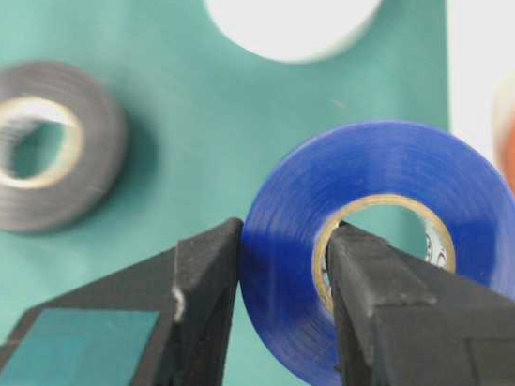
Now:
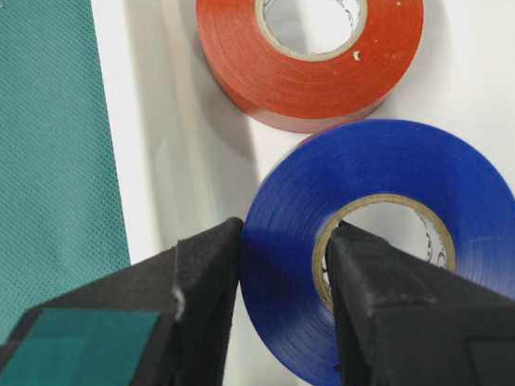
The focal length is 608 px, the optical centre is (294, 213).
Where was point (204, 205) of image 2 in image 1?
hidden
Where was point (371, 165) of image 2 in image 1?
moved
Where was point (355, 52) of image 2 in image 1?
out of view
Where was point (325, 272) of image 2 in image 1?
moved
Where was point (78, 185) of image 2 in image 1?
hidden
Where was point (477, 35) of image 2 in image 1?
out of view
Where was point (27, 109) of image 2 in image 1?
hidden
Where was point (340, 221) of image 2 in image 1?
moved
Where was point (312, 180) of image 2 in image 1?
moved
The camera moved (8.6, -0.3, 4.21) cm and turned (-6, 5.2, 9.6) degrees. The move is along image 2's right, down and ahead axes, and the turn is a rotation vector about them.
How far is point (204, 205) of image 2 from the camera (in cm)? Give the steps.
Same point in image 1: hidden, so can't triangulate
Depth ~ 20.6 cm
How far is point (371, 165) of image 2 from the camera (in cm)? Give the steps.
Same point in image 1: it moved, so can't triangulate
Depth ~ 13.9 cm
